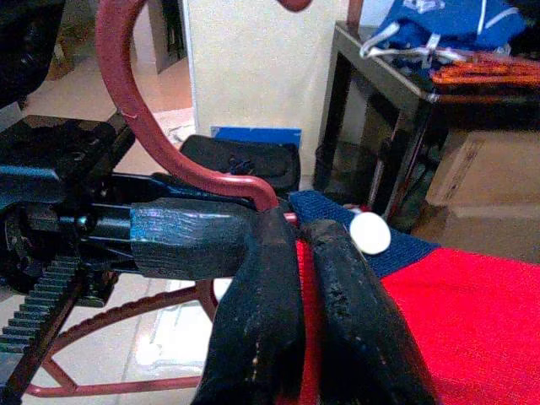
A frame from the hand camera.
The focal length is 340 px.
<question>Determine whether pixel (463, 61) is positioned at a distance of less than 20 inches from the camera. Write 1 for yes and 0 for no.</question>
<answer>0</answer>
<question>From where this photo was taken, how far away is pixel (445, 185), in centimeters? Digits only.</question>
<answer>80.4</answer>
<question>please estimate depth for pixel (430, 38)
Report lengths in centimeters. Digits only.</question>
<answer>87.7</answer>
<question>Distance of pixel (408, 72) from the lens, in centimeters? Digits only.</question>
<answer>76.4</answer>
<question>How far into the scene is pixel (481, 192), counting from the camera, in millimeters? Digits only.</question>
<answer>821</answer>
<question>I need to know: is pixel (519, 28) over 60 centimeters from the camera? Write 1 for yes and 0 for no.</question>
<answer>1</answer>
